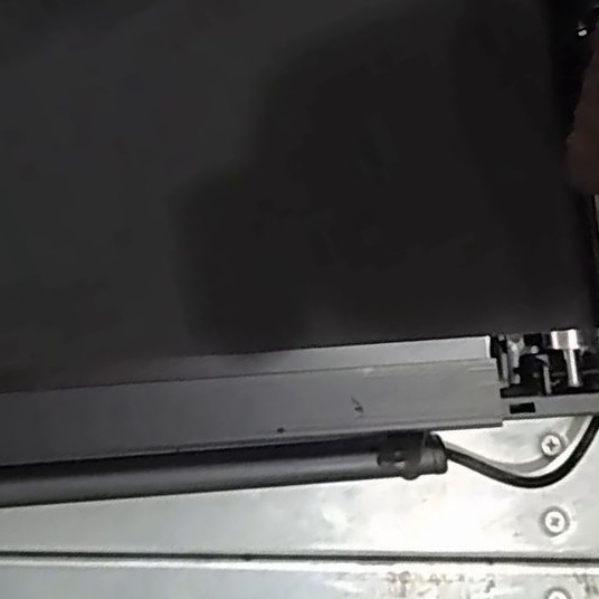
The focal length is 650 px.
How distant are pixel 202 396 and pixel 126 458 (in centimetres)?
6.1

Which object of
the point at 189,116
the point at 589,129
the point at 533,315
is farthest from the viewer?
the point at 189,116

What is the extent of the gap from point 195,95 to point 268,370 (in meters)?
0.201

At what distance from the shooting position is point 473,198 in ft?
1.666

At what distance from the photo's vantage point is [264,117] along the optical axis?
482mm

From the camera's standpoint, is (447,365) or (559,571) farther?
(559,571)

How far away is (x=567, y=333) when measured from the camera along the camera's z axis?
15.96 inches

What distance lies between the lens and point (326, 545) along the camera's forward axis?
0.503 meters

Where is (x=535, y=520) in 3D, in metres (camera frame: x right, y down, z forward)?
(0.167, 0.146, 0.489)

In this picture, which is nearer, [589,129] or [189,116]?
[589,129]

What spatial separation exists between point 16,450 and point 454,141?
0.368 meters

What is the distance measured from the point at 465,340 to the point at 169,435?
0.191m

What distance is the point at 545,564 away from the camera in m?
0.493

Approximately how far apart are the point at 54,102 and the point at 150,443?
235mm

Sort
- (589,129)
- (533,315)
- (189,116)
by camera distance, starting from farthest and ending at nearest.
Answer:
(189,116)
(533,315)
(589,129)

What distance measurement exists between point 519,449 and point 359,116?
26.9 cm

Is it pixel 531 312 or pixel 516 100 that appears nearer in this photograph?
pixel 531 312

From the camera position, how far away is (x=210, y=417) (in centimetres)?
43.2

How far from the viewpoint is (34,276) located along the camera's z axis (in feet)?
1.589

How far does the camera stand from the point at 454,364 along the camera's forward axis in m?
0.418

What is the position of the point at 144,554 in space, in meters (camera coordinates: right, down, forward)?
(-0.104, 0.167, 0.518)

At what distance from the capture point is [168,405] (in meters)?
0.435

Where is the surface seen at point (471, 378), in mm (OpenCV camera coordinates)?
(108, 44, 418)
